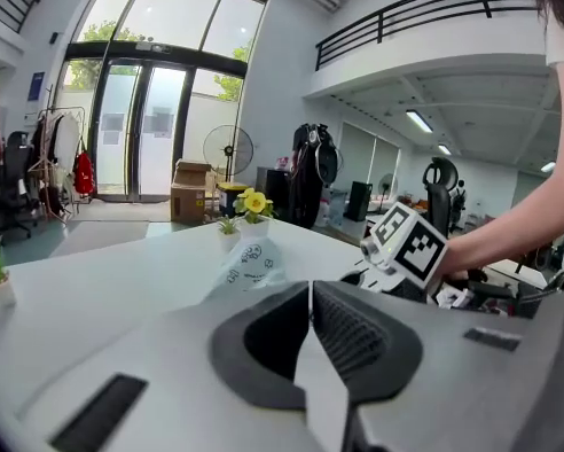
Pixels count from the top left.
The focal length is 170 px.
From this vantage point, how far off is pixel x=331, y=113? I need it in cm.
315.6 cm.
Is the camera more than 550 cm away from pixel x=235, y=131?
No.
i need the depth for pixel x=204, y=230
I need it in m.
0.568 m.
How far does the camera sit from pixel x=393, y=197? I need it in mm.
4723 mm.
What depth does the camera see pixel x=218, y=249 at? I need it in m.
0.469 m.
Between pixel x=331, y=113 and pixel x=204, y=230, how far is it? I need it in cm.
381.2 cm.
